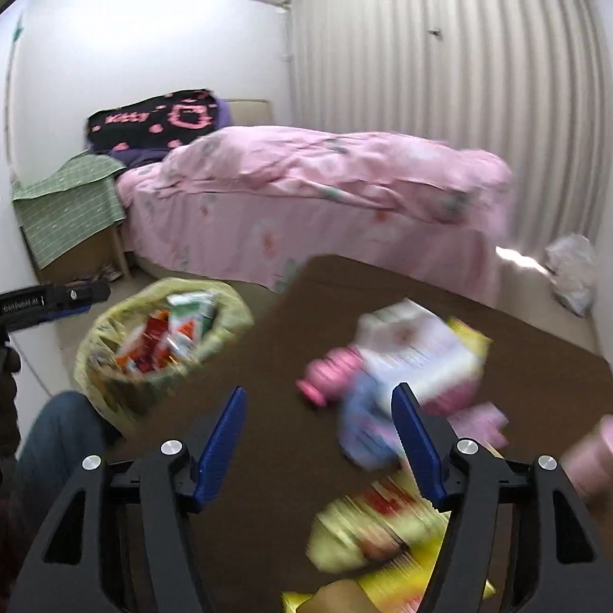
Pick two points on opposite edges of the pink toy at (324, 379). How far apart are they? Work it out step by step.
Physical size: about 6.1 cm
Edges: (303, 394), (360, 356)
Size in pixels = sqrt((360 - 303)^2 + (394 - 356)^2) = 69 px
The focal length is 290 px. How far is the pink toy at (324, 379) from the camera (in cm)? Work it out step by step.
Depth = focal length * physical size / size in pixels = 290 * 6.1 / 69 = 25.6 cm
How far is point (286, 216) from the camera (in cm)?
63.2
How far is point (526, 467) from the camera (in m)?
0.066
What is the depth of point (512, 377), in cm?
27.9
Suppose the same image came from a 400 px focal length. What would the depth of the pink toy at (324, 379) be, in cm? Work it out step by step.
Depth = focal length * physical size / size in pixels = 400 * 6.1 / 69 = 35.4 cm
